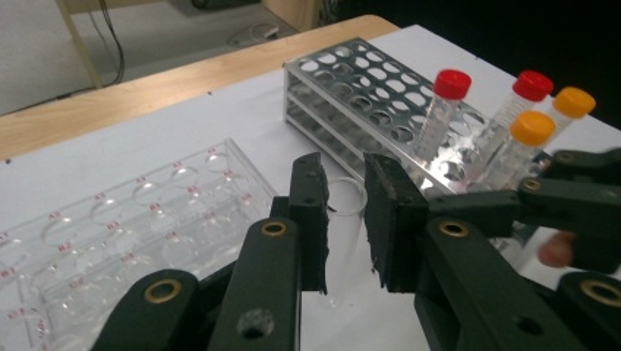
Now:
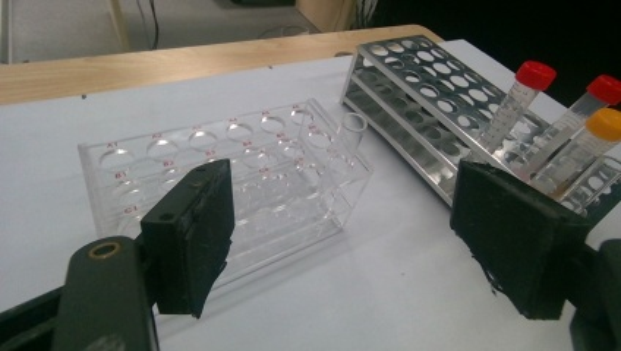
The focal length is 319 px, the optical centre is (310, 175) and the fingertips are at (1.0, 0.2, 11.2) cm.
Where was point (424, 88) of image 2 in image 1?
[356, 101]
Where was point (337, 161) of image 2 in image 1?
[254, 206]
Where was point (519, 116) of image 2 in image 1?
[449, 122]
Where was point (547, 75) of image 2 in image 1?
[462, 84]
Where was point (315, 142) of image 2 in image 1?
[230, 190]
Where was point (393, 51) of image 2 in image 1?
[323, 63]
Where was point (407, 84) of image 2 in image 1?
[337, 99]
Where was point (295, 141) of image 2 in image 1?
[208, 192]
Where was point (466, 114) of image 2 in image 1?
[399, 125]
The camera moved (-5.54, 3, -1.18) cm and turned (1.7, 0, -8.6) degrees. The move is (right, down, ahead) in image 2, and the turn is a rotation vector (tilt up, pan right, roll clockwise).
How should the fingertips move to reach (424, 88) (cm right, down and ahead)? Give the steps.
Match in image 1: (356, 101)
Lens distortion: small
Corrected for the turn = (356, 101) rotated by (-1.7, 0, 8.6) degrees = (365, 119)
Parallax in x = 365 − 424 = -59 px
Pixels from centre = 365 − 310 = 55 px
Depth = (focal length × move right − pixels from centre × move ahead) / parallax = (319 × (-5.54) − 55 × (-1.18)) / (-59) = (-1767.26 − (-64.9)) / (-59) = -1702.36 / (-59) = 28.9 cm
Right of the camera = (x − centre x) × depth / focal length = (424 − 310) × 28.9 / 319 = 10.3 cm
Down from the camera = (y − centre y) × depth / focal length = (88 − 175) × 28.9 / 319 = -7.9 cm
From the fingertips = (right, down, depth) − fingertips = (10.3, -7.9, 28.9) − (1.0, 0.2, 11.2) = (9.3, -8.1, 17.7) cm
Would closing now pinch that exact spot? no
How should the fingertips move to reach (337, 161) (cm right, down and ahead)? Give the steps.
Match in image 1: (254, 206)
Lens distortion: small
Corrected for the turn = (254, 206) rotated by (-1.7, 0, 8.6) degrees = (249, 207)
Parallax in x = 249 − 337 = -88 px
Pixels from centre = 249 − 310 = -61 px
Depth = (focal length × move right − pixels from centre × move ahead) / parallax = (319 × (-5.54) − (-61) × (-1.18)) / (-88) = (-1767.26 − 71.98) / (-88) = -1839.24 / (-88) = 20.9 cm
Right of the camera = (x − centre x) × depth / focal length = (337 − 310) × 20.9 / 319 = 1.8 cm
Down from the camera = (y − centre y) × depth / focal length = (161 − 175) × 20.9 / 319 = -0.9 cm
From the fingertips = (right, down, depth) − fingertips = (1.8, -0.9, 20.9) − (1.0, 0.2, 11.2) = (0.8, -1.1, 9.7) cm
Would closing now pinch that exact spot? no
